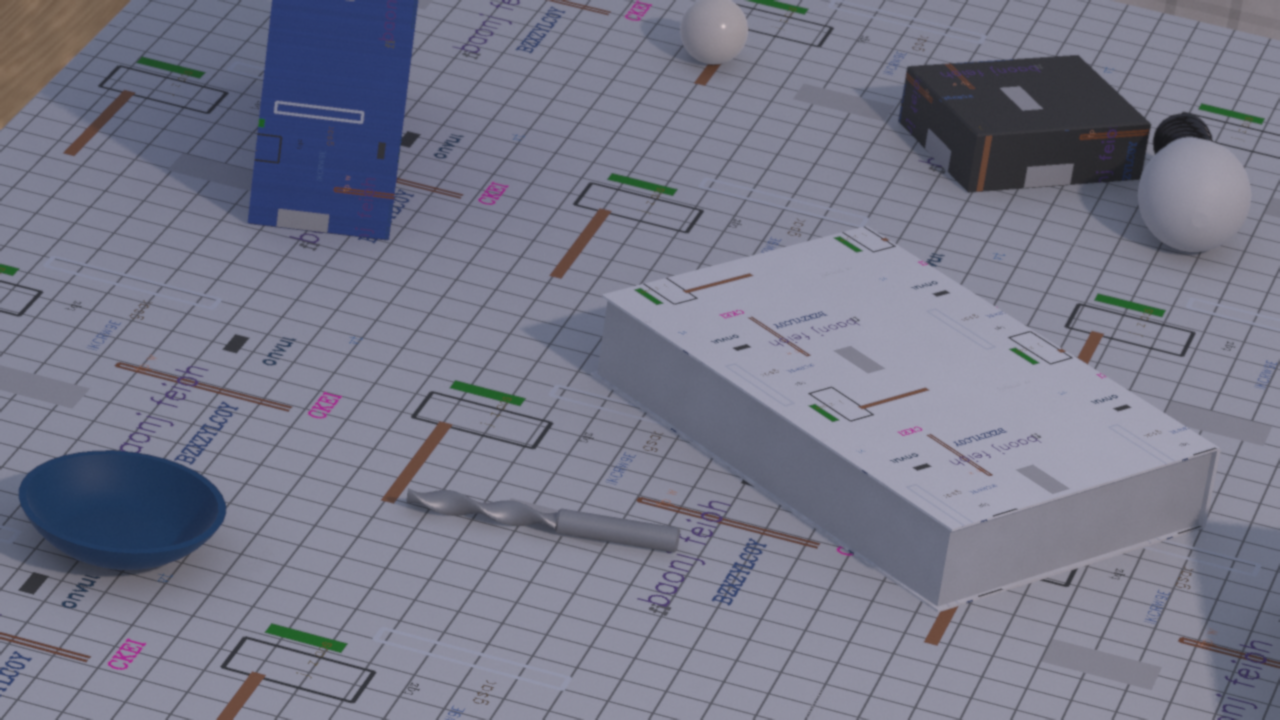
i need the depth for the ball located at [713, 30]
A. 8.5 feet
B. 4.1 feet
A
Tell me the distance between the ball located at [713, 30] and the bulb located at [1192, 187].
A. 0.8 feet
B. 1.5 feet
A
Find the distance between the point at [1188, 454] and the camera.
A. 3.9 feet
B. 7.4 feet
B
